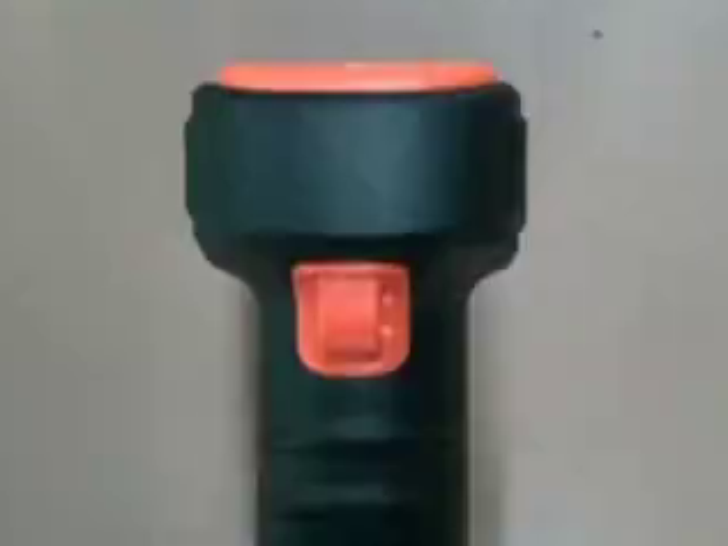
Query: Compare the depth of the point at (x=231, y=369) and the scanner near (x=355, y=330). Which is farther?
Result: the point at (x=231, y=369)
Query: Given the point at (x=325, y=247) and the point at (x=708, y=381), return the one closer to the camera.
Result: the point at (x=325, y=247)
Query: Please determine how far apart the scanner near (x=355, y=330) and the point at (x=183, y=42) are. A rough figure will do.
Result: 15 cm
Query: How far back from the point at (x=461, y=448) is the point at (x=708, y=339) along the optical axis? A rough figure will do.
Result: 12 cm
